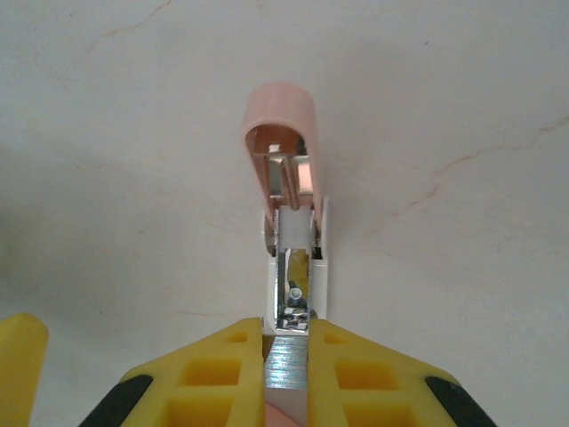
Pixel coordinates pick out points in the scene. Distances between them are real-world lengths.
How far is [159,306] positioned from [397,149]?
140 millimetres

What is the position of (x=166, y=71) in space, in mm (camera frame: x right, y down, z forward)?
(-60, -73, 180)

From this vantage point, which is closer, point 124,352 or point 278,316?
point 278,316

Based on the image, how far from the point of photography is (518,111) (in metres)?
0.149

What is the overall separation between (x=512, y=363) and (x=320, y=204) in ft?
0.353

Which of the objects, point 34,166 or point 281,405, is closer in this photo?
point 281,405

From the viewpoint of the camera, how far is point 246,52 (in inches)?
6.78

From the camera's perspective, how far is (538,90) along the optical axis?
14.8 centimetres

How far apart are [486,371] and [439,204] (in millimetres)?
75

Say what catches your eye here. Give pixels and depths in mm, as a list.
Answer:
- stapler (294, 258): 146 mm

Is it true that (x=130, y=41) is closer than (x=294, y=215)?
No

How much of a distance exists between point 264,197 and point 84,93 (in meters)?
0.127

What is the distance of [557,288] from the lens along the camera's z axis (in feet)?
0.477

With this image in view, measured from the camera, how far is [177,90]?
179 millimetres

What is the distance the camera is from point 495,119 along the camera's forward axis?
0.495ft

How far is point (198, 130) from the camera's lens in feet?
0.577

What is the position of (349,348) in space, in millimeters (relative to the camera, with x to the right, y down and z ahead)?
(14, 29, 75)

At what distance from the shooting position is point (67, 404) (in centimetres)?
18.7
